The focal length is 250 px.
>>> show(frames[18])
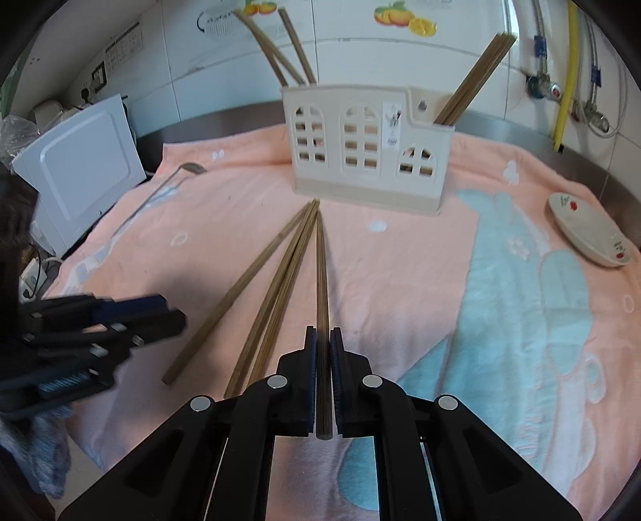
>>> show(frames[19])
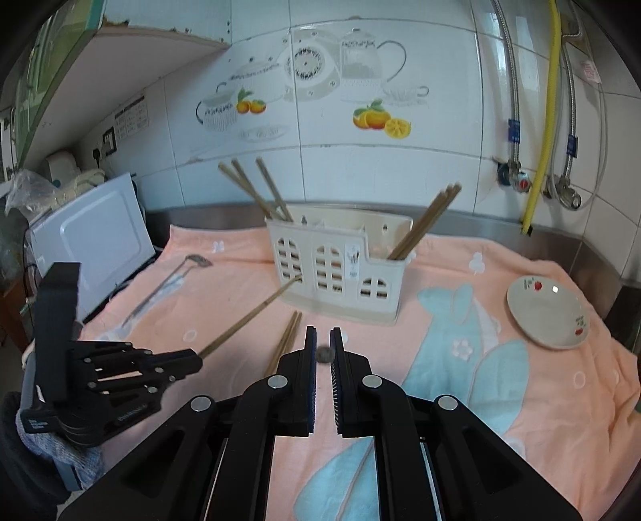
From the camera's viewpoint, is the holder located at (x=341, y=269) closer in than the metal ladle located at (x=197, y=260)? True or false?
True.
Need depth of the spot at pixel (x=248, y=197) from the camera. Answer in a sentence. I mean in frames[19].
Its depth is about 496 millimeters.
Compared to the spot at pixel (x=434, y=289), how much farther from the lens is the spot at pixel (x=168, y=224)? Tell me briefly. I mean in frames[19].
Looks like 173 millimeters.
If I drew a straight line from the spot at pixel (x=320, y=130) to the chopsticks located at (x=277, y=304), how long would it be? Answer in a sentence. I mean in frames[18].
It's about 191 millimeters.
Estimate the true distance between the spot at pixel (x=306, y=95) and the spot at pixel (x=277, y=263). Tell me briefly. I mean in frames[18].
Around 182 millimeters.
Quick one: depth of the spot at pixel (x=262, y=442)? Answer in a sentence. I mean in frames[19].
I'd say 49 millimeters.
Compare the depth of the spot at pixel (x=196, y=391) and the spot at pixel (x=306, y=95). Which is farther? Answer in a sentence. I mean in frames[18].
I'd go with the spot at pixel (x=306, y=95).
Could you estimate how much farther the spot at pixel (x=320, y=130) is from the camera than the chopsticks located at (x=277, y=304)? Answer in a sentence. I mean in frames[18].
It's 52 millimeters farther away.
